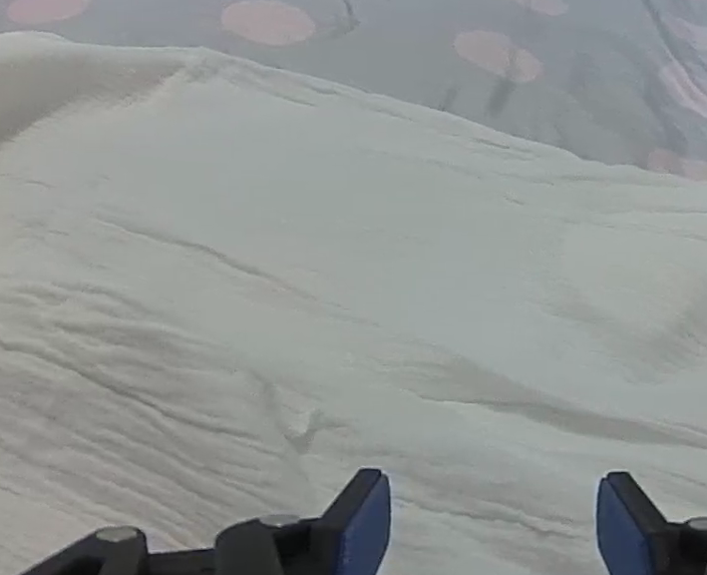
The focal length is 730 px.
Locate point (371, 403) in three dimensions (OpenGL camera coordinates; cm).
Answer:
(0.7, -4.6, -29.8)

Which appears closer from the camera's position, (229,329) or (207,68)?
(229,329)

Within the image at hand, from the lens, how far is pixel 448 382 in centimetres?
32.0

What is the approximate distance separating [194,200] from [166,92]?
0.363 ft

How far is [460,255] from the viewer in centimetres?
37.9

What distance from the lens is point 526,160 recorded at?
428mm

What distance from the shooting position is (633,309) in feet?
1.157

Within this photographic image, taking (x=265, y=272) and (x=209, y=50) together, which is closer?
(x=265, y=272)

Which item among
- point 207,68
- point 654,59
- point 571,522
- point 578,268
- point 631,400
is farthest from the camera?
point 654,59

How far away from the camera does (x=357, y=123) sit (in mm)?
454

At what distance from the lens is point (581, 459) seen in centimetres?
29.2

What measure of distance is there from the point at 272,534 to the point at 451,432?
0.203 m

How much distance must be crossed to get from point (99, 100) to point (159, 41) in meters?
0.086

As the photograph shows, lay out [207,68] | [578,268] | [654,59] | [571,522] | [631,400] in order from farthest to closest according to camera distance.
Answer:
[654,59]
[207,68]
[578,268]
[631,400]
[571,522]

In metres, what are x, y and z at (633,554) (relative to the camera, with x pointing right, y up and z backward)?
(0.038, -0.038, -0.095)

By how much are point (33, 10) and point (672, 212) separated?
482 mm

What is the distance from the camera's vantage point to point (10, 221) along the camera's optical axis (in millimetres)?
360

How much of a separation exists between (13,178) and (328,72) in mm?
223

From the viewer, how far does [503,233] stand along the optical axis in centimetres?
39.5

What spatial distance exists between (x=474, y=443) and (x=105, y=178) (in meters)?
0.241

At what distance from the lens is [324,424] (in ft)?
0.902

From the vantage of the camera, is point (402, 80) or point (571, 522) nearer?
point (571, 522)

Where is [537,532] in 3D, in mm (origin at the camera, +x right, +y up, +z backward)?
(67, -91, -263)
